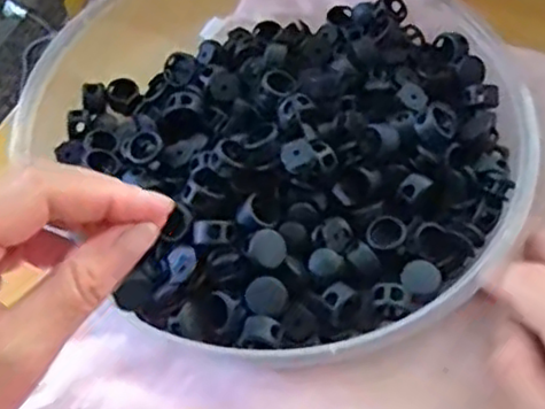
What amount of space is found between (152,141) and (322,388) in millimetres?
132

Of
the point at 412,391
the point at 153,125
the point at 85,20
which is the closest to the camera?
the point at 412,391

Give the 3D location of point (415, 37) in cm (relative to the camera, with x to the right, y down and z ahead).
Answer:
(7.5, -8.8, 39.0)

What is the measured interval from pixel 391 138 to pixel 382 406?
0.371ft

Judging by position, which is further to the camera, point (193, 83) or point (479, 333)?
point (193, 83)

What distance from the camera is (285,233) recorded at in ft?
1.040

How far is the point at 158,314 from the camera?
30.6 centimetres

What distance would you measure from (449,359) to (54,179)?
178 mm

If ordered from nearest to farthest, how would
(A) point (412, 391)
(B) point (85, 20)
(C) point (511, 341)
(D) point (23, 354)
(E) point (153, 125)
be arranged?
(D) point (23, 354) → (C) point (511, 341) → (A) point (412, 391) → (E) point (153, 125) → (B) point (85, 20)

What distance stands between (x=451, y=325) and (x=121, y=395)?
142 mm

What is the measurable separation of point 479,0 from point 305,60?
0.164 meters

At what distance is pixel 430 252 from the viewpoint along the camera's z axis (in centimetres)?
31.6

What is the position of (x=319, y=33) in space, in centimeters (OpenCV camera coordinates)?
(2.6, -9.2, 40.1)

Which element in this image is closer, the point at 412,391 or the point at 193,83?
the point at 412,391

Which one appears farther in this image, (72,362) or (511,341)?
(72,362)

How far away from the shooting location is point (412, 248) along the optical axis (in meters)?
0.316

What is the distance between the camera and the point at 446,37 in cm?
37.4

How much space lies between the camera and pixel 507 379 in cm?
27.6

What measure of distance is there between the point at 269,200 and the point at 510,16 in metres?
0.244

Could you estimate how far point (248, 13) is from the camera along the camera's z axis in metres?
0.428

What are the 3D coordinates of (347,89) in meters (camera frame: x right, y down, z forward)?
(0.035, -0.053, 0.343)

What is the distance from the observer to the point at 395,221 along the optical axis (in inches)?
12.55

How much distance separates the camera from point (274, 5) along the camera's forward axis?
0.433m
